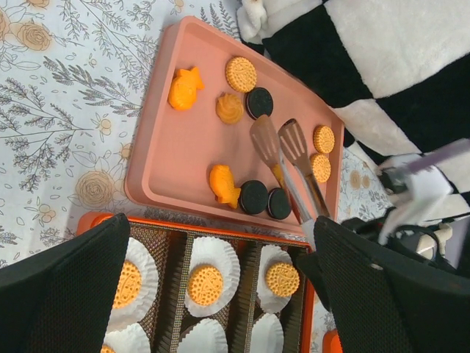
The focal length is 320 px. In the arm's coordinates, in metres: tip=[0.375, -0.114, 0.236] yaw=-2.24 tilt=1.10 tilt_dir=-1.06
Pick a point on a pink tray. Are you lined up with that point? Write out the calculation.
Pink tray: at (185, 141)
Spot straight below the gripper: (93, 214)
Gap right in the image ~ 0.099 m
Gap up in the image ~ 0.087 m
Image right, in the arm's axes = (cos(yaw), sin(yaw)) = (cos(-2.24), sin(-2.24)) = (-0.620, -0.784)
Image up, in the arm's axes = (-sin(yaw), cos(yaw)) = (0.784, -0.620)
Move = gap right * image right + gap up * image up = 0.099 * (-0.620, -0.784) + 0.087 * (0.784, -0.620) = (0.007, -0.132) m
New position = tip + move = (0.375, -0.114) + (0.007, -0.132) = (0.382, -0.246) m
Length of the move = sqrt(0.007**2 + (-0.132)**2) = 0.132 m
Lined up (within 0.02 m)? 0.132 >= 0.02, so no
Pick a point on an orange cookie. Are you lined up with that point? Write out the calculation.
Orange cookie: at (206, 279)
Spot straight below the gripper: (93, 214)
Gap right in the image ~ 0.134 m
Gap up in the image ~ -0.082 m
Image right, in the arm's axes = (cos(yaw), sin(yaw)) = (cos(-2.24), sin(-2.24)) = (-0.620, -0.784)
Image up, in the arm's axes = (-sin(yaw), cos(yaw)) = (0.784, -0.620)
Move = gap right * image right + gap up * image up = 0.134 * (-0.620, -0.784) + (-0.082) * (0.784, -0.620) = (-0.147, -0.054) m
New position = tip + move = (0.375, -0.114) + (-0.147, -0.054) = (0.228, -0.168) m
Length of the move = sqrt((-0.147)**2 + (-0.054)**2) = 0.157 m
Lined up (within 0.02 m)? 0.157 >= 0.02, so no
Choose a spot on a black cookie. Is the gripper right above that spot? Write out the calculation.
Black cookie: at (254, 195)
Spot straight below the gripper: (93, 214)
Gap right in the image ~ 0.199 m
Gap up in the image ~ 0.025 m
Image right, in the arm's axes = (cos(yaw), sin(yaw)) = (cos(-2.24), sin(-2.24)) = (-0.620, -0.784)
Image up, in the arm's axes = (-sin(yaw), cos(yaw)) = (0.784, -0.620)
Move = gap right * image right + gap up * image up = 0.199 * (-0.620, -0.784) + 0.025 * (0.784, -0.620) = (-0.104, -0.172) m
New position = tip + move = (0.375, -0.114) + (-0.104, -0.172) = (0.271, -0.286) m
Length of the move = sqrt((-0.104)**2 + (-0.172)**2) = 0.201 m
Lined up (within 0.02 m)? 0.201 >= 0.02, so no
